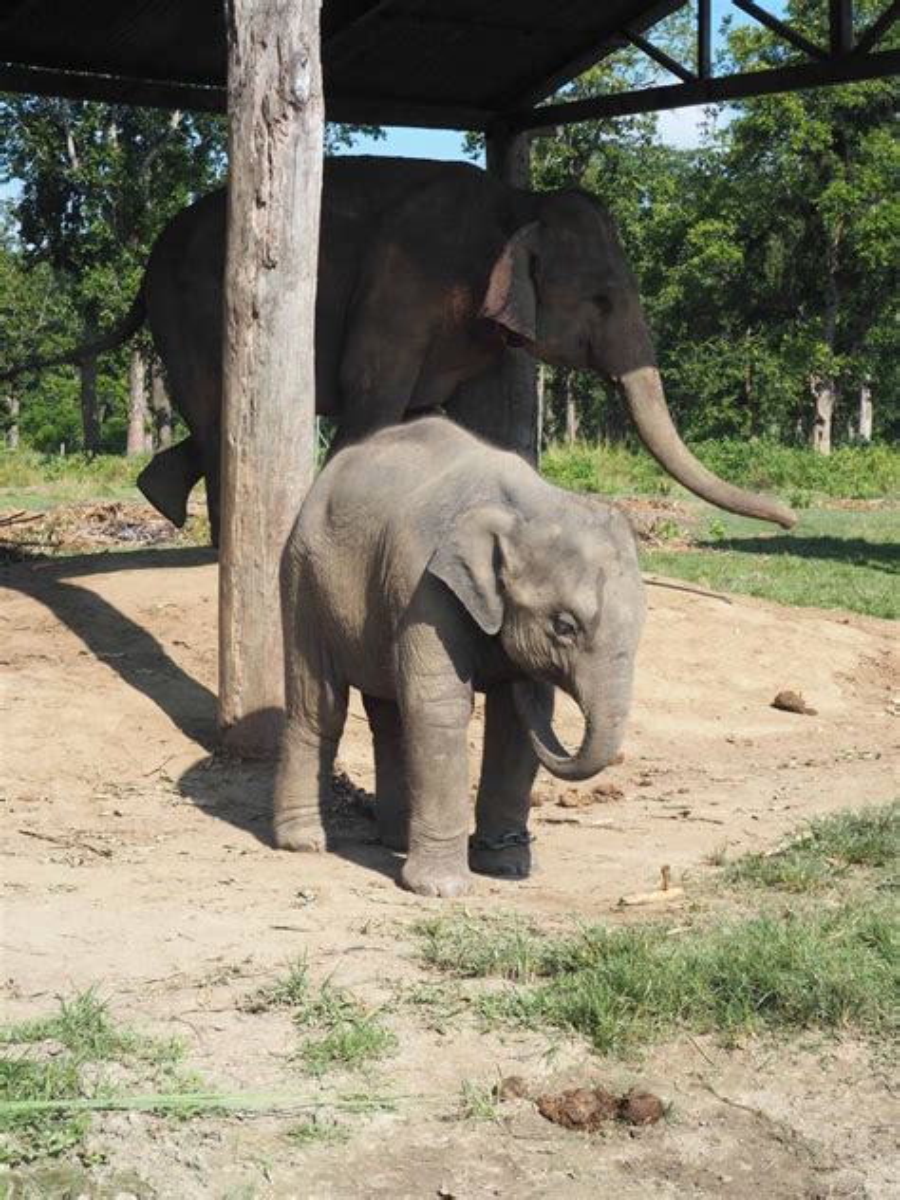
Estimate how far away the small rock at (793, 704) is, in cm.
1003.1
